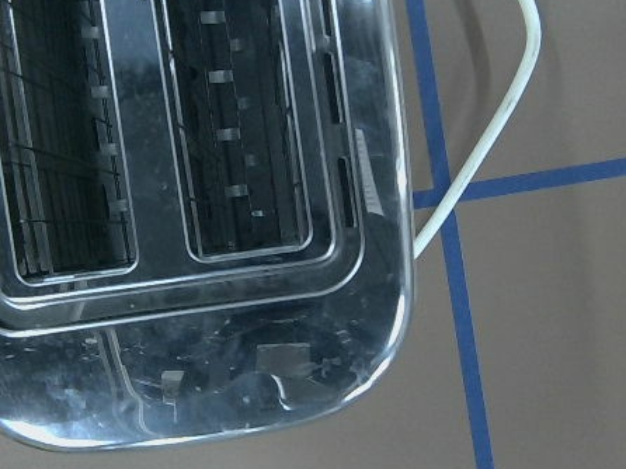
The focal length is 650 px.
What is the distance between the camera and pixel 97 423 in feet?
0.629

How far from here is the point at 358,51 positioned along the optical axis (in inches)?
7.66

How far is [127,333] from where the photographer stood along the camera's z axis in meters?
0.191

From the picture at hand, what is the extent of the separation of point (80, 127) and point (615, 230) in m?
0.296

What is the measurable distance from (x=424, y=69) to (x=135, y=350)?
0.254m

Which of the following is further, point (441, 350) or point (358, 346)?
point (441, 350)

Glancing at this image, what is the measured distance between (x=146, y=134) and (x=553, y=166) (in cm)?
26.5

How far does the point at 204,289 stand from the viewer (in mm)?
192

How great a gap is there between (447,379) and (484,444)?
0.044 meters

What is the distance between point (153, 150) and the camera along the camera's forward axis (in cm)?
19.1

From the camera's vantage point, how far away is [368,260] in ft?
0.643

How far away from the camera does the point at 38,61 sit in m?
0.246

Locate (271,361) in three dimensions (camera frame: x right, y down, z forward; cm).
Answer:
(-1.2, 3.8, 19.4)

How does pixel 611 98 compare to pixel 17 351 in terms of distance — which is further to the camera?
pixel 611 98

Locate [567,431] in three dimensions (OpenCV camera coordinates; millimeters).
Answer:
(147, 114, 383)

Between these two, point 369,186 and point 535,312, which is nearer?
point 369,186

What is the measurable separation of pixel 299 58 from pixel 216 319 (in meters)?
0.081

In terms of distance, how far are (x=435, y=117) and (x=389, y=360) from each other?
21.3 cm

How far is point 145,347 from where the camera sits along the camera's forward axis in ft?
0.628

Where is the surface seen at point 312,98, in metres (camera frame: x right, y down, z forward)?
(0.000, -0.040, 0.196)

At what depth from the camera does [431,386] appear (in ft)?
1.244
